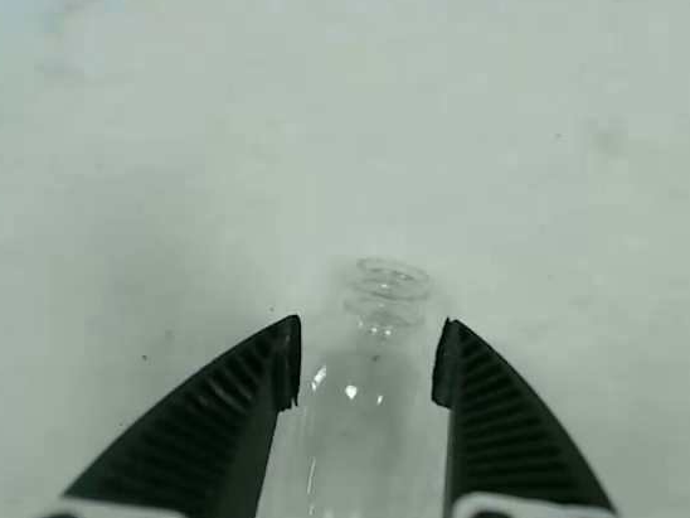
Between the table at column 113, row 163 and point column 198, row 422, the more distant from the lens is the table at column 113, row 163.
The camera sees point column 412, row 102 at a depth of 154 millimetres.
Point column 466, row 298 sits 165 millimetres from the camera.
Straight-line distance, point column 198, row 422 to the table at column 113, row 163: 99 millimetres.
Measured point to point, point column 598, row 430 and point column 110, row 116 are 170 millimetres apart.
